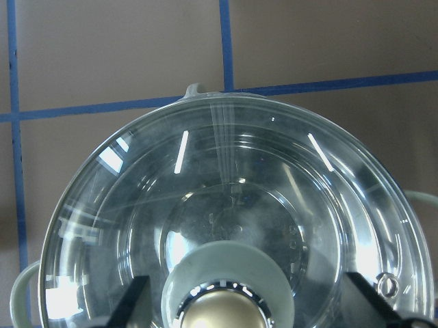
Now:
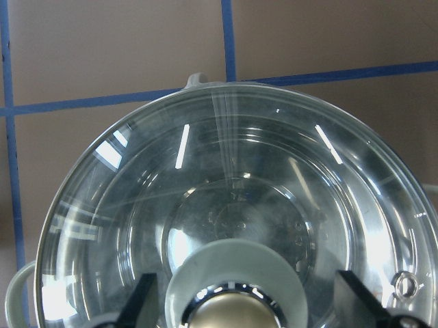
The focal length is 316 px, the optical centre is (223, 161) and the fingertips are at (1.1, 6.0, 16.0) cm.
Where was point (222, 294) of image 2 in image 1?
[213, 291]
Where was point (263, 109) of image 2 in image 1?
[256, 119]
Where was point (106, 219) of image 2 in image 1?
[107, 222]
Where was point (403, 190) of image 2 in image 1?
[388, 197]
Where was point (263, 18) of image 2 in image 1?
[260, 29]
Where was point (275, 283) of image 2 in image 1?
[264, 282]
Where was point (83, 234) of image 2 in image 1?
[85, 235]
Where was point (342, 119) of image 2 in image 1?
[331, 130]
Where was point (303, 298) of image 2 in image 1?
[290, 298]
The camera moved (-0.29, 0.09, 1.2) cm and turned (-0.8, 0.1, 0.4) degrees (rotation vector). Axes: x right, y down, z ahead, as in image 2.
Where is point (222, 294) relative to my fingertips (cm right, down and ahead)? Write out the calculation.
Match in image 1: (213, 291)
Lens distortion: small
Corrected for the turn = (213, 291) rotated by (0.8, -0.1, -0.4) degrees = (213, 286)
Disparity in x = 213 - 222 = -9 px, too small to triangulate
Depth by eye ≈ 13.1 cm
Right of the camera = (x - centre x) × depth / focal length = (222 - 223) × 13.1 / 316 = 0.0 cm
Down from the camera = (y - centre y) × depth / focal length = (294 - 161) × 13.1 / 316 = 5.5 cm
From the fingertips = (right, down, depth) - fingertips = (0.0, 5.5, 13.1) - (1.1, 6.0, 16.0) = (-1.1, -0.5, -2.9) cm
Between the fingers? maybe
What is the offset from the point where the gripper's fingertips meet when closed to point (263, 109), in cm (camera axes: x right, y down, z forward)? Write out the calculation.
Match in image 1: (256, 119)
Lens distortion: small
Corrected for the turn = (256, 119) rotated by (0.8, -0.1, -0.4) degrees = (255, 114)
Disparity in x = 255 - 263 = -8 px, too small to triangulate
Depth by eye ≈ 19.6 cm
Right of the camera = (x - centre x) × depth / focal length = (263 - 223) × 19.6 / 316 = 2.5 cm
Down from the camera = (y - centre y) × depth / focal length = (109 - 161) × 19.6 / 316 = -3.2 cm
From the fingertips = (right, down, depth) - fingertips = (2.5, -3.2, 19.6) - (1.1, 6.0, 16.0) = (1.4, -9.2, 3.6) cm
Between the fingers? no
